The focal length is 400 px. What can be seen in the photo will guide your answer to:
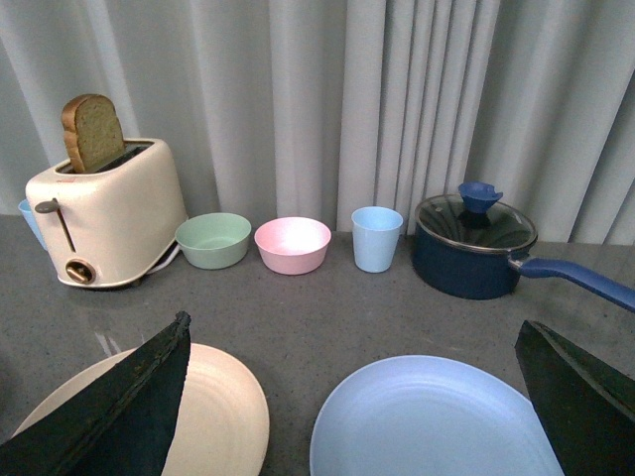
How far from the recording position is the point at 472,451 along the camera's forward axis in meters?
0.35

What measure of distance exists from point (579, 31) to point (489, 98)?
136 millimetres

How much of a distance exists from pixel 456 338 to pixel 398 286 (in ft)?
0.40

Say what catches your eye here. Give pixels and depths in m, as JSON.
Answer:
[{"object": "dark blue pot", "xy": [472, 254], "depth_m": 0.509}, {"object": "cream plate", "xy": [223, 412], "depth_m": 0.384}, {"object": "light blue plate", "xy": [436, 421], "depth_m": 0.381}]

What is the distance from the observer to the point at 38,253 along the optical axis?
2.130ft

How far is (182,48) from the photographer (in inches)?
23.60

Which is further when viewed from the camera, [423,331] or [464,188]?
[464,188]

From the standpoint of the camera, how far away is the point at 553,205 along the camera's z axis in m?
0.66

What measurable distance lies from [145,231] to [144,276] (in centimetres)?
7.1

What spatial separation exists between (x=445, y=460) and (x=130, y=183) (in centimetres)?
49.5

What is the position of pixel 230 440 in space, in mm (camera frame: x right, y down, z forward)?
(-79, 181, 358)

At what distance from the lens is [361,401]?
1.290ft

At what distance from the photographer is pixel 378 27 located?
53.0cm

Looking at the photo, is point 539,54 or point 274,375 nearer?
point 274,375

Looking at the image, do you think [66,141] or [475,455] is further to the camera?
[66,141]

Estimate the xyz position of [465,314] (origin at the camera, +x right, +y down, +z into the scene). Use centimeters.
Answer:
(19.7, 9.6, 52.4)

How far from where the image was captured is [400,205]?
2.252 feet

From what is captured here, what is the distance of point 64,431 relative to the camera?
0.06 m
